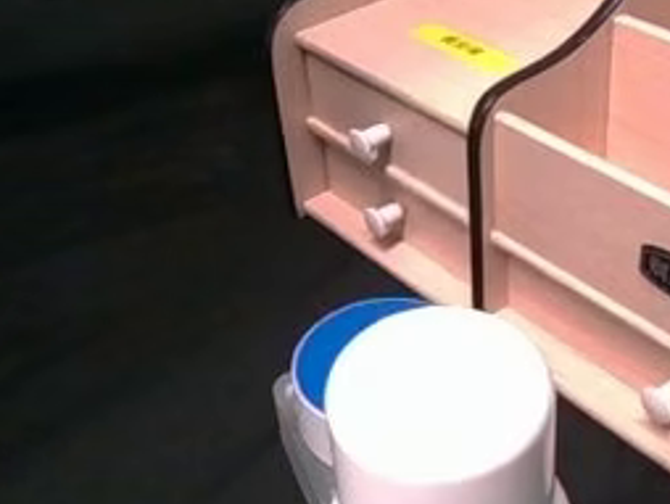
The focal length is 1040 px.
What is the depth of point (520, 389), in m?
0.15
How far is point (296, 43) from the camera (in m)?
0.41
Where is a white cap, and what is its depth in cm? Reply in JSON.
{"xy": [439, 391], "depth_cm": 15.5}
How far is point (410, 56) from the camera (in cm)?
38.4
